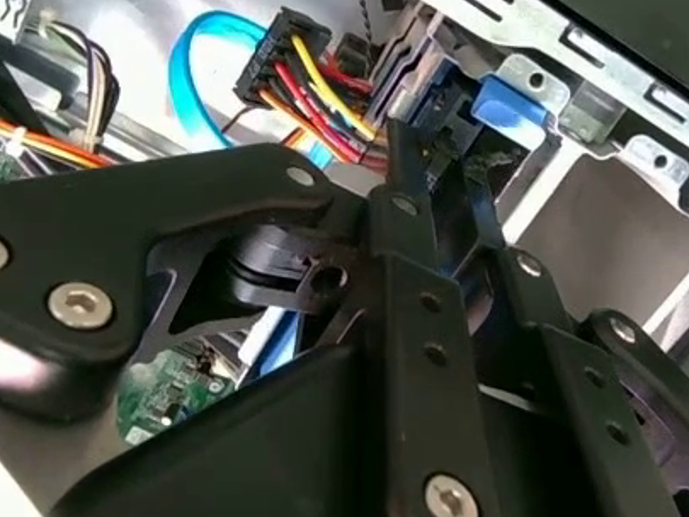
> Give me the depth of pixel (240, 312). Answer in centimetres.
11.4 centimetres
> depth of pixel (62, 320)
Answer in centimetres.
6.9 centimetres
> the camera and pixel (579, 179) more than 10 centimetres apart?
Yes
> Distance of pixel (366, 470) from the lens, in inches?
2.8 inches
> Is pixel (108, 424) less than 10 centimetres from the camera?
Yes
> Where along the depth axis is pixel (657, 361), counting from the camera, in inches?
4.4 inches
